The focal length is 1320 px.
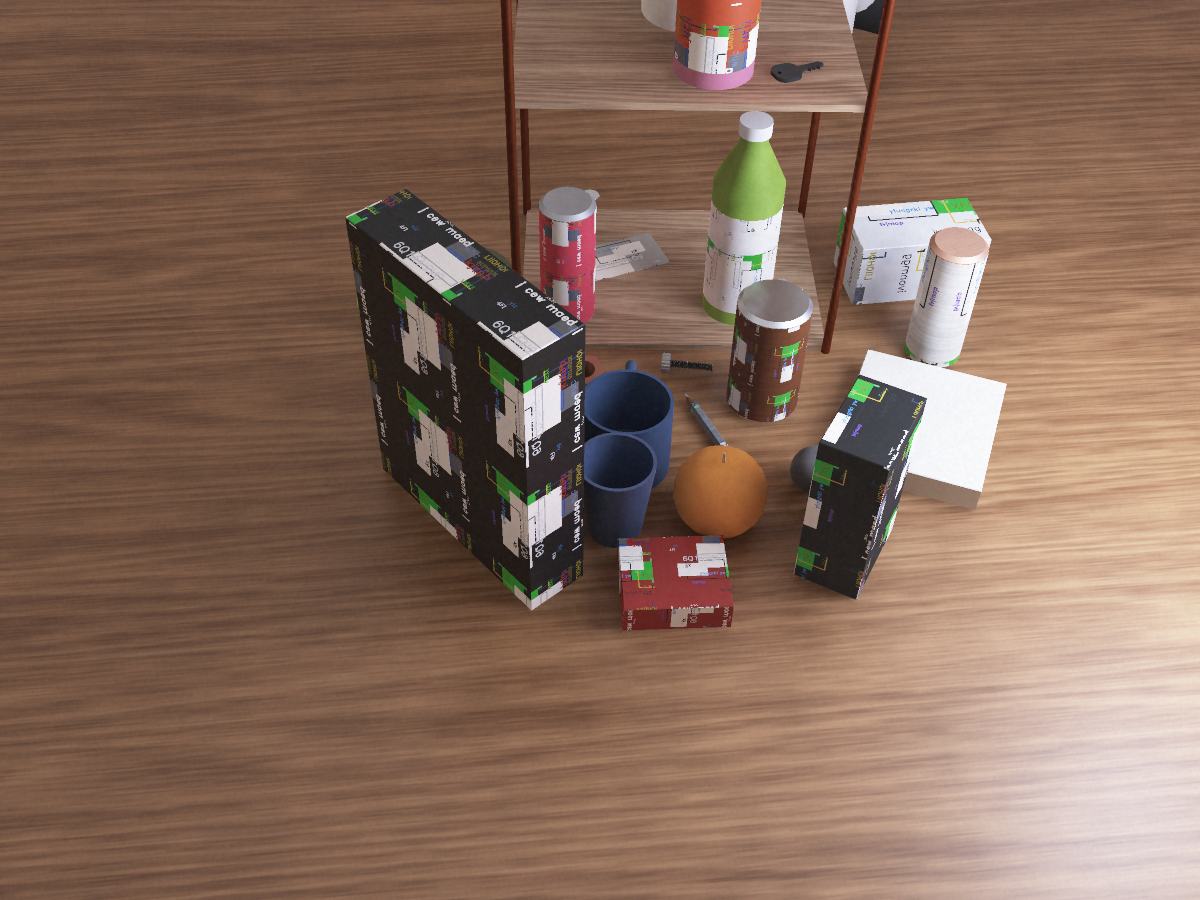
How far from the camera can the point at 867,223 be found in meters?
1.318

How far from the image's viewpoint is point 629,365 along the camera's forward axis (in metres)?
1.173

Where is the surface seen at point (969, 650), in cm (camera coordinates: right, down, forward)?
(29.2, 15.9, 104.8)

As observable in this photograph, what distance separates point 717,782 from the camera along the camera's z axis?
3.162 feet

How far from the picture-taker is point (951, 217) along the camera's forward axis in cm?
132.7

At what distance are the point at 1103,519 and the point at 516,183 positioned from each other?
585mm

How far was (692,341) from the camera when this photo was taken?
128.7 cm

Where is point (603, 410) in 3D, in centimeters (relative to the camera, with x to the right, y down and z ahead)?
(0.3, -3.5, 118.1)

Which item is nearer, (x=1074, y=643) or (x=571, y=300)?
(x=1074, y=643)

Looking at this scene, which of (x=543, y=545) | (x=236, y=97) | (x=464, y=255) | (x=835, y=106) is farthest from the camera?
(x=236, y=97)

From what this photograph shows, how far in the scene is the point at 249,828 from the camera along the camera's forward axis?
93.3 centimetres

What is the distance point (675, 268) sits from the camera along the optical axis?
1365 millimetres

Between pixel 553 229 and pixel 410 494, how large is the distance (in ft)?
0.907

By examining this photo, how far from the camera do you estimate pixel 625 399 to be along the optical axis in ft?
3.869

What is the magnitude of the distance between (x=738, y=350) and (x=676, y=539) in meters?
0.194

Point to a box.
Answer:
[474,393]

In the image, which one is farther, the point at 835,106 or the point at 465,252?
the point at 835,106

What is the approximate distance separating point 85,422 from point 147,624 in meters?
0.250
